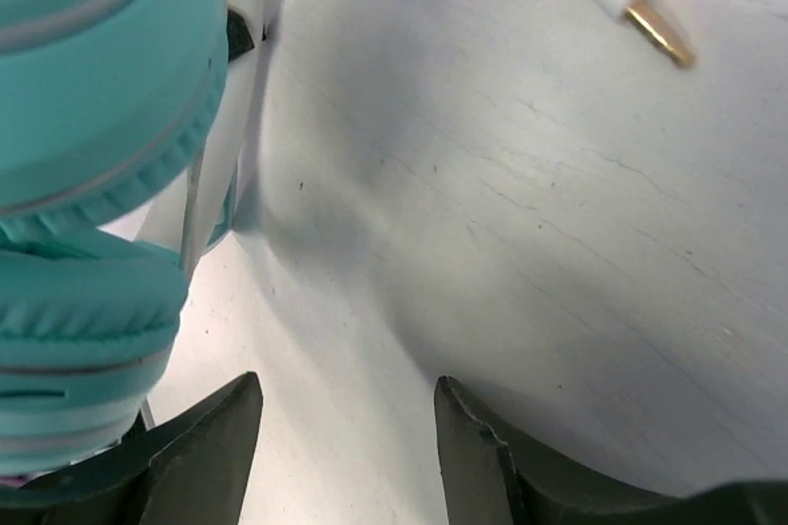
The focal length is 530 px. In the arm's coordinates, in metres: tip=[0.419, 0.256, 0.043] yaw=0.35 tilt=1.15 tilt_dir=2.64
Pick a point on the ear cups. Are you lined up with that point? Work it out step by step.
Ear cups: pixel (64, 134)
Going straight down, the gripper lands at: (412, 376)
Offset right in the image ≈ 0.021 m, after correcting for the viewing angle (in raw pixels, the point is left of the landing spot)
Offset up in the image ≈ 0.056 m
Image right, in the arm's axes = (cos(yaw), sin(yaw)) = (cos(0.35), sin(0.35)) = (0.939, 0.343)
Image up, in the arm's axes = (-sin(yaw), cos(yaw)) = (-0.343, 0.939)
Move = offset right × image right + offset up × image up = 0.021 × (0.939, 0.343) + 0.056 × (-0.343, 0.939) = (0.001, 0.060) m
Goal = tip + move = (0.419, 0.256) + (0.001, 0.060) = (0.420, 0.316) m
Distance to move = √(0.001² + 0.060²) = 0.060 m
Lined up (within 0.02 m)? 0.060 ≥ 0.02, so no
